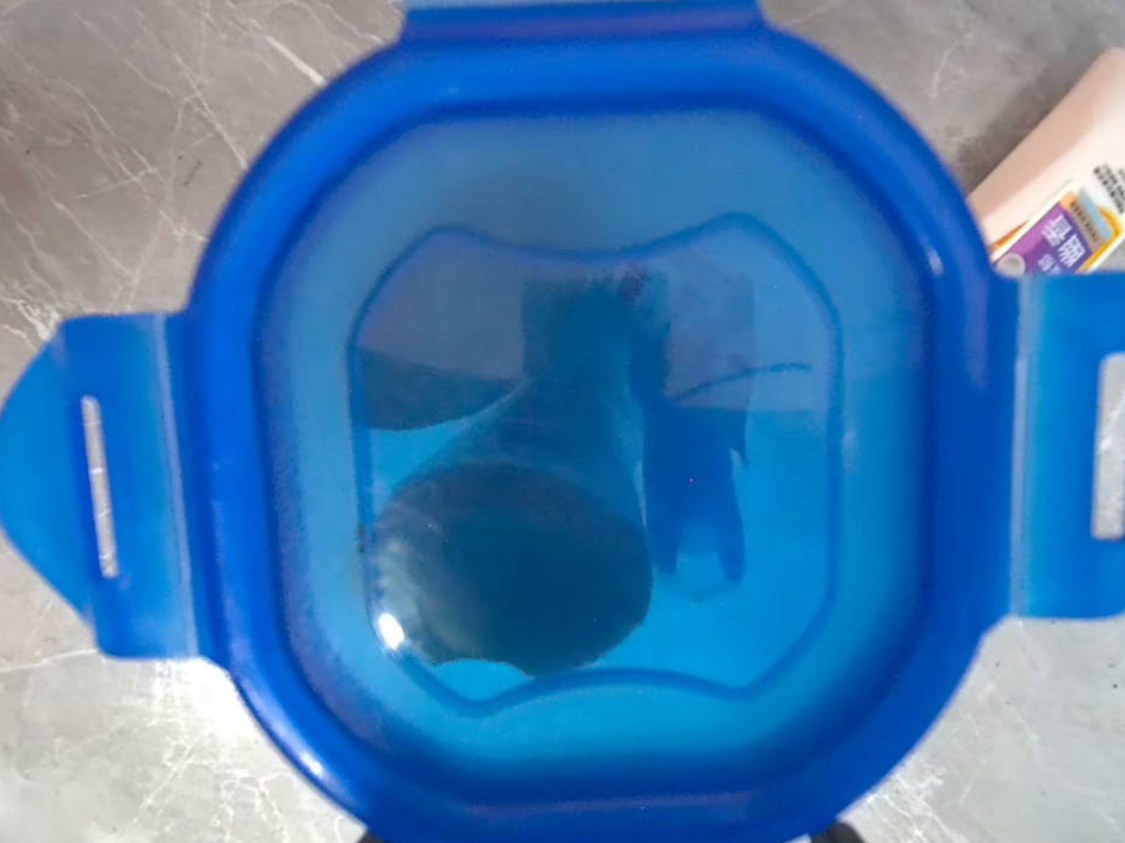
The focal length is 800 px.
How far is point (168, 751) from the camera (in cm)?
23.7
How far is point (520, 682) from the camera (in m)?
0.082
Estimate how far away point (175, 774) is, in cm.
23.8
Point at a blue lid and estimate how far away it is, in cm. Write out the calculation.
Position in the image: (588, 454)
Edges: (242, 693), (873, 92)
Size in the image = √((873 − 242)² + (693 − 92)²) = 871 px
True size ≈ 8.2 cm
Depth = focal length × true size / size in the image = 800 × 8.2 / 871 = 7.5 cm
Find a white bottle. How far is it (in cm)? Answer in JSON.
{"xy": [1113, 152], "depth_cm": 19.6}
